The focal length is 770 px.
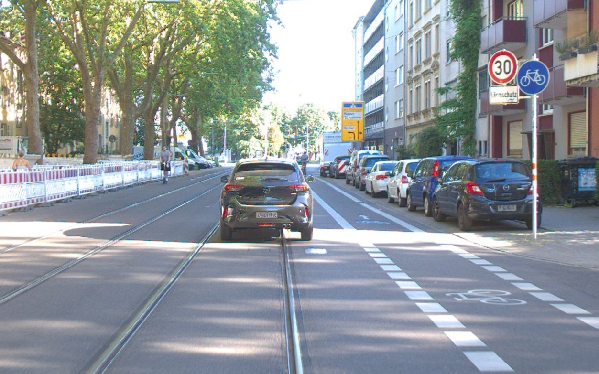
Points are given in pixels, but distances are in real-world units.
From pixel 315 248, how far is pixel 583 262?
13.7ft

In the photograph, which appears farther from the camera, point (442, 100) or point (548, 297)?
point (442, 100)

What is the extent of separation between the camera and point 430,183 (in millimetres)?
20323

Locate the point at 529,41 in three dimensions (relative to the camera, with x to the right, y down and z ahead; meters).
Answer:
(10.11, -6.11, 33.66)

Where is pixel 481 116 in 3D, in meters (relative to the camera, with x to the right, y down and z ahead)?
(9.50, -3.49, 40.19)

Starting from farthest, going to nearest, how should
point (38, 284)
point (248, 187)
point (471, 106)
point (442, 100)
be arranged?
point (442, 100), point (471, 106), point (248, 187), point (38, 284)

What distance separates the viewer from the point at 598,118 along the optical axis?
2544 cm

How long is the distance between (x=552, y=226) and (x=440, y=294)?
28.4 ft

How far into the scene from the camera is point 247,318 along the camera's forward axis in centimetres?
720

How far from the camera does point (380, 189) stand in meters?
29.9

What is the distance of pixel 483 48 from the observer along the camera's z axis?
37.2 metres

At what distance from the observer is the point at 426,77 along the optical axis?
180ft

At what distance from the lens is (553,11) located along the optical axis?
27.5 metres

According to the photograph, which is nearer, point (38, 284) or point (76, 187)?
point (38, 284)

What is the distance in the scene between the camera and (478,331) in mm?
6763

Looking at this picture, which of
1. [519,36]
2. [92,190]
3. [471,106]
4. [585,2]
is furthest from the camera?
[471,106]

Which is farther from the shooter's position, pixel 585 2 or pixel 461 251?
pixel 585 2

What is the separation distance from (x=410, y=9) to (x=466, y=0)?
857 inches

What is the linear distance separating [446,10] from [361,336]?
145ft

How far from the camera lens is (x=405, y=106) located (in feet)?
208

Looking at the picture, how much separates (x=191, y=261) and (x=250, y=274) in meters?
1.79

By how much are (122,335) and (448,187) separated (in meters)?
11.8

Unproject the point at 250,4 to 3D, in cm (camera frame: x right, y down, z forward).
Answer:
(-354, -1269, 5564)
